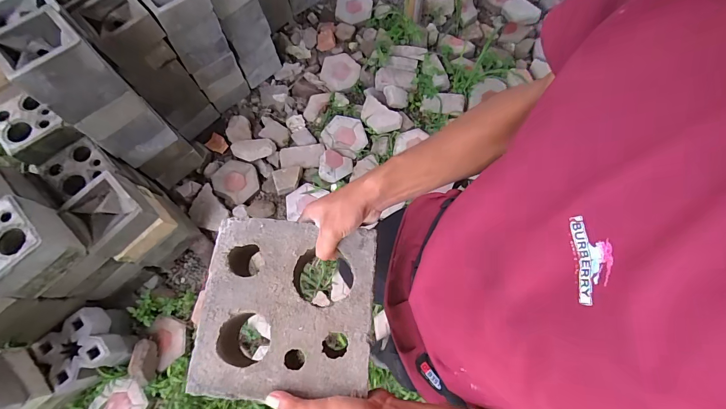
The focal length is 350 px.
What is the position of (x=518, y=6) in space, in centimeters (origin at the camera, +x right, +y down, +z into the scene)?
(90.1, -114.9, 200.4)

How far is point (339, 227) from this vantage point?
40.9 cm

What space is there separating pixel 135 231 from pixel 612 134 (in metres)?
1.32

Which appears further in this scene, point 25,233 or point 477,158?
point 25,233

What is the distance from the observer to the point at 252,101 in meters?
1.73

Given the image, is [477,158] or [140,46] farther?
[140,46]

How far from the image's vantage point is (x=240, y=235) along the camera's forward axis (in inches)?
16.80

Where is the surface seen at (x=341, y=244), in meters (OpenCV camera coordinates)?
(-0.026, 0.049, 0.428)

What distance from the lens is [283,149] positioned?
1.57 meters

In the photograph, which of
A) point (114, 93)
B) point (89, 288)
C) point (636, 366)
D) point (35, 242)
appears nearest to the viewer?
point (636, 366)

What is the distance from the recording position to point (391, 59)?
1.74 metres

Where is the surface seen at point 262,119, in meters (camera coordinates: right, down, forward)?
(-0.489, -0.412, 1.676)

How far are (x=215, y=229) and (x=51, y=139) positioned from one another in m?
0.62

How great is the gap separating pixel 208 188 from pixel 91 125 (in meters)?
0.50

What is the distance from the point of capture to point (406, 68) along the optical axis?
1762mm

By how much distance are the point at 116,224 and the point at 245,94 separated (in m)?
0.87

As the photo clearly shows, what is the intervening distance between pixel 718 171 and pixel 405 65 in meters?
1.76

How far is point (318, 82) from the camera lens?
5.766 ft

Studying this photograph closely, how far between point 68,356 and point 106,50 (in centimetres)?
102.8

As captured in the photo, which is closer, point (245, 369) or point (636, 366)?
point (636, 366)

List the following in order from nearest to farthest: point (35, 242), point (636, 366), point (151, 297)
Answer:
point (636, 366), point (35, 242), point (151, 297)

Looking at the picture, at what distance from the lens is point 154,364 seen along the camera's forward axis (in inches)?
51.05

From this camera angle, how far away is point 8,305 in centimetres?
99.3
